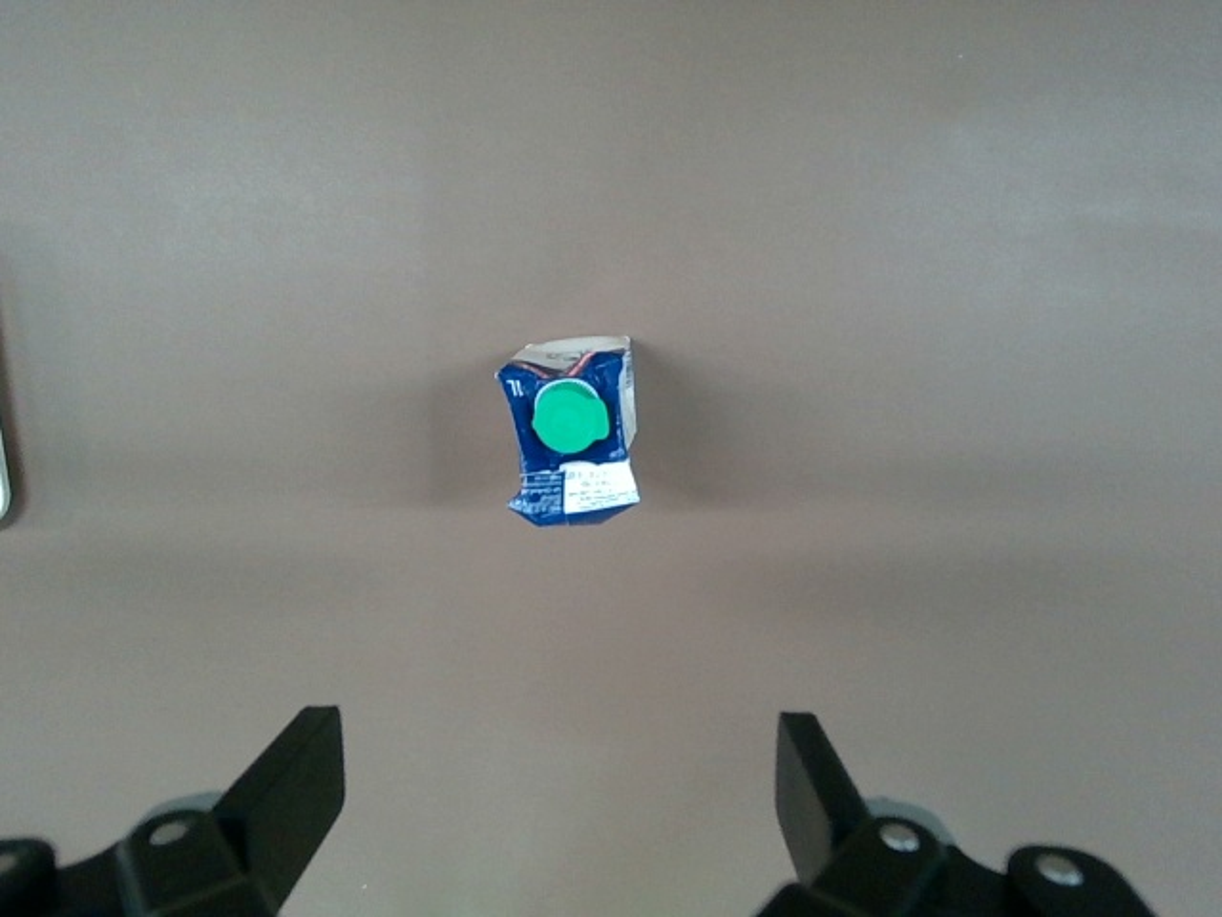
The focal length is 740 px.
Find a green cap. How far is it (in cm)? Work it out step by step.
Location: (569, 421)
Edge pixels: (550, 384), (587, 447)
Size in pixels = √((587 - 550)² + (447 - 384)²) = 73 px
Actual size ≈ 3.2 cm
Distance = focal length · actual size / size in pixels = 740 · 3.2 / 73 = 32.4 cm
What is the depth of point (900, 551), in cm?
55.8
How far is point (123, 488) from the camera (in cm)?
55.1
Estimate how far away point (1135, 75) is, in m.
0.48
